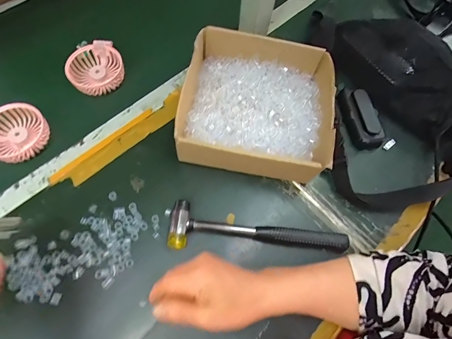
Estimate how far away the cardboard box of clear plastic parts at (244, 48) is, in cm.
42.6
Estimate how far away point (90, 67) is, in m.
0.469
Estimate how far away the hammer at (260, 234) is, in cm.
37.6
